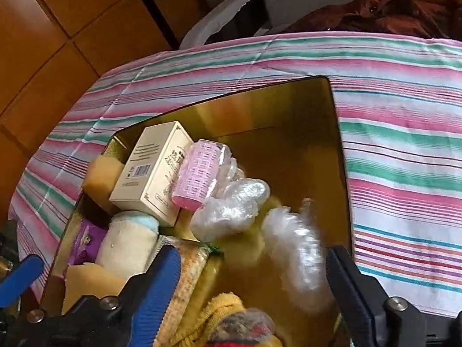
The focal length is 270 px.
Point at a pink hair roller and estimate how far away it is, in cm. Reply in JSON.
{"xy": [199, 173], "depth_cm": 24.0}
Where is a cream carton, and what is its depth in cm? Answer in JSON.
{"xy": [151, 173], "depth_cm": 23.4}
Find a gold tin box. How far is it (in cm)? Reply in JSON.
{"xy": [294, 115], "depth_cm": 26.3}
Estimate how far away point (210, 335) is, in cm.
12.9
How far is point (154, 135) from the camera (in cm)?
27.0
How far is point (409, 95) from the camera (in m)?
0.242
